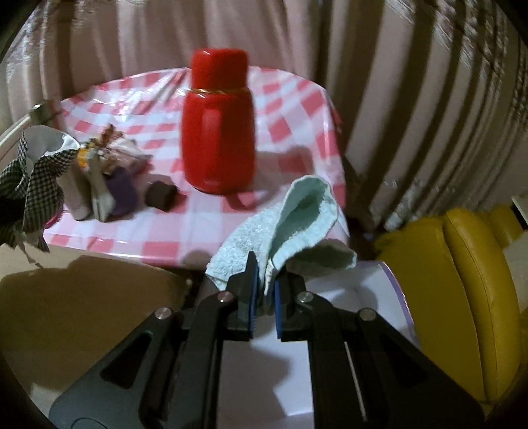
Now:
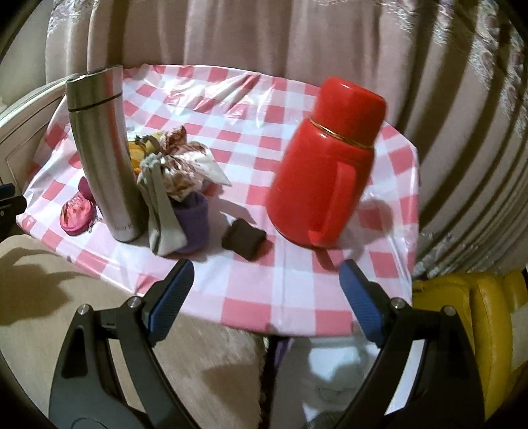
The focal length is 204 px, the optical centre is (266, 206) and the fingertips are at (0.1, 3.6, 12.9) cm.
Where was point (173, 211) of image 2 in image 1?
[103, 182]
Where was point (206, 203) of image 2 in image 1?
[126, 172]
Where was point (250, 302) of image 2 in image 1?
[164, 242]
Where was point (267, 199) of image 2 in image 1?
[183, 164]
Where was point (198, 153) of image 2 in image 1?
[120, 138]
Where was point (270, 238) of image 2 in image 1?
[186, 193]
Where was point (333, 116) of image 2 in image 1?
[202, 77]
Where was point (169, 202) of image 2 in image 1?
[101, 176]
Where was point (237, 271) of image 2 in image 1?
[157, 221]
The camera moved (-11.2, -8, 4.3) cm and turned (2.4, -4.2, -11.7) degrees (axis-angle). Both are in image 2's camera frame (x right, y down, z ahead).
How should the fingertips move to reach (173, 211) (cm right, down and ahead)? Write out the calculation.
Match in image 1: (103, 182)
Lens distortion: too large to triangulate
Estimated depth ≈ 21.1 cm
Right of the camera ≈ -10.4 cm
Down from the camera ≈ 0.6 cm
Offset = (right, down, depth) - fingertips = (-10.4, 0.6, 21.1) - (0.1, 3.6, 12.9) = (-10.5, -3.0, 8.2) cm
Would closing now pinch that exact spot? no
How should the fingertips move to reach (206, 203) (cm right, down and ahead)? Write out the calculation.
Match in image 1: (126, 172)
Lens distortion: too large to triangulate
Estimated depth ≈ 23.8 cm
Right of the camera ≈ -7.3 cm
Down from the camera ≈ -0.3 cm
Offset = (right, down, depth) - fingertips = (-7.3, -0.3, 23.8) - (0.1, 3.6, 12.9) = (-7.4, -3.9, 10.9) cm
Would closing now pinch that exact spot? no
